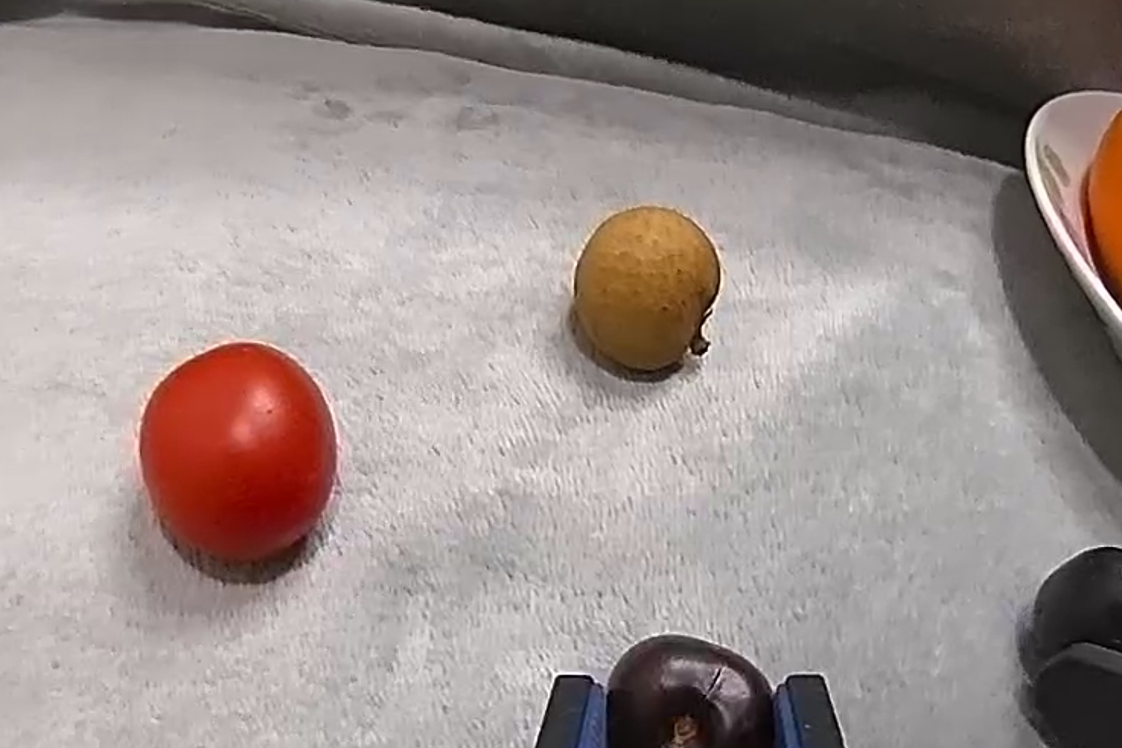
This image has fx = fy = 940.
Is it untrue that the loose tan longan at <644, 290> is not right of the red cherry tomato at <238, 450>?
yes
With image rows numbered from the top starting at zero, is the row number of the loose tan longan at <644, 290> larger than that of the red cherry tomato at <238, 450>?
no
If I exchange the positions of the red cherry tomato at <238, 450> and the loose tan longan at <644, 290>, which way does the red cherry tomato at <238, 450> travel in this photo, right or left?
right
